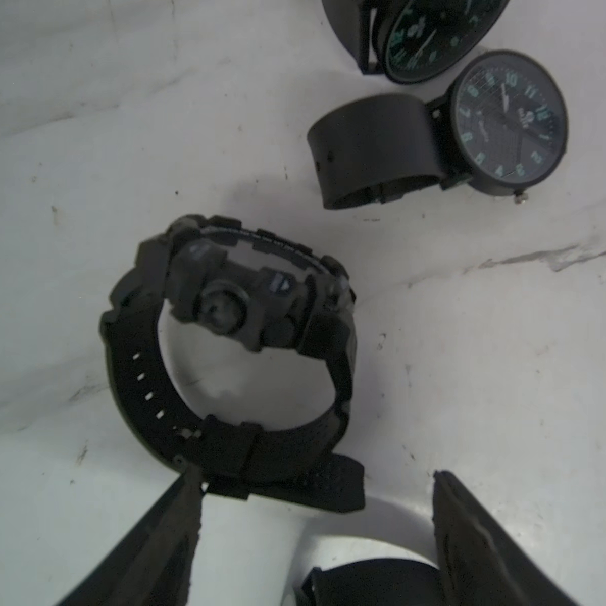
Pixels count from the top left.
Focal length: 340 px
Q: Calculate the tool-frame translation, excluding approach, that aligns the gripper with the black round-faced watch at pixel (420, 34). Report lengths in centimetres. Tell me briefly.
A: Translate 2.9 cm to the right and 10.7 cm up.
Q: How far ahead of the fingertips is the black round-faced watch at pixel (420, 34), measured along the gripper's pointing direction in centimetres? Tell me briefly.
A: About 5.9 cm.
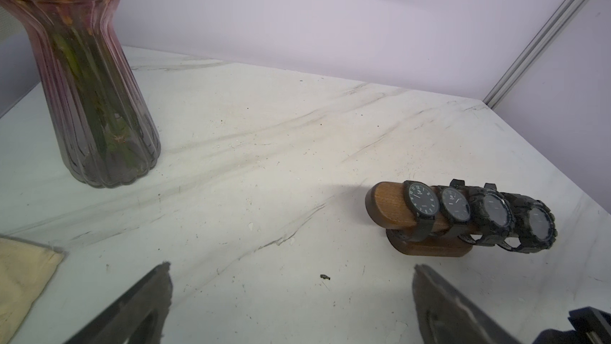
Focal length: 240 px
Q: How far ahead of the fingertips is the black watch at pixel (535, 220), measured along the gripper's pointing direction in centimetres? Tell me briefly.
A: About 16.2 cm.
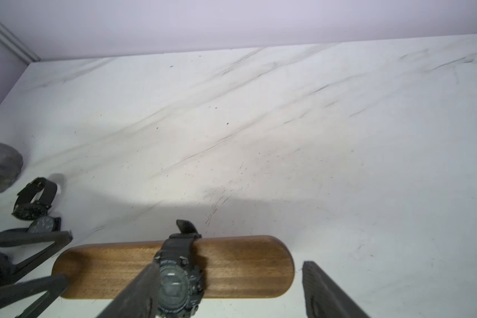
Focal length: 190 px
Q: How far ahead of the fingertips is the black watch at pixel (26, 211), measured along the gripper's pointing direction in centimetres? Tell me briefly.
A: About 18.7 cm.
